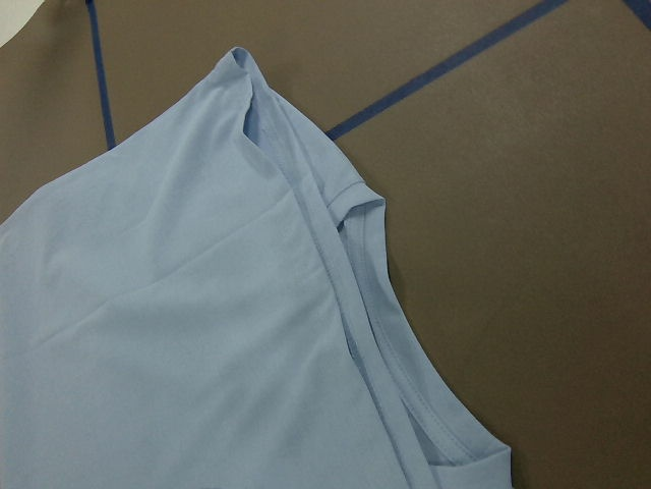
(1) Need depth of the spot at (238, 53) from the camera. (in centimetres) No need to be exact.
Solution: 38 cm
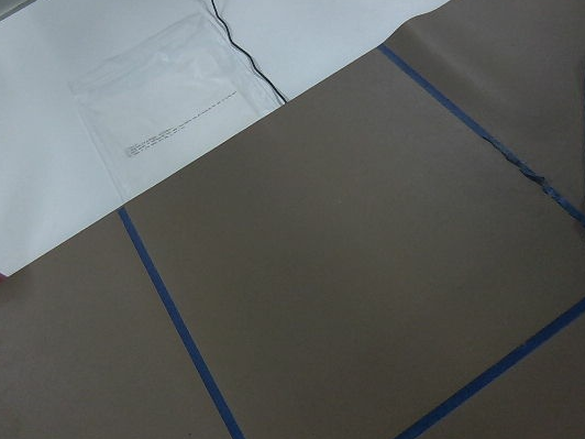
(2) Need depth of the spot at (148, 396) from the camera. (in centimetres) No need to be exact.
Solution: 52 cm
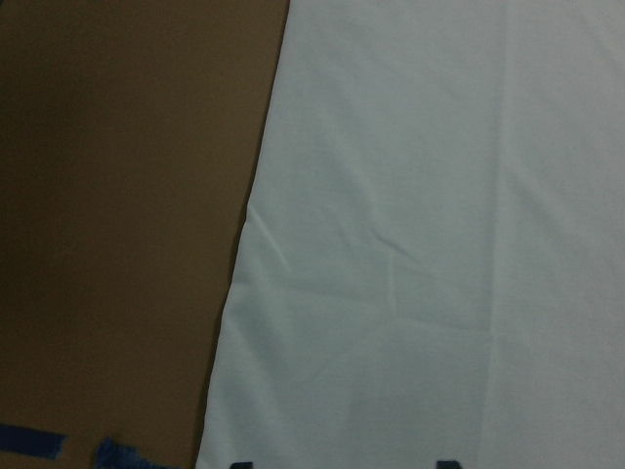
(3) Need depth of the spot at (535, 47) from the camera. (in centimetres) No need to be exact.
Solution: 28 cm
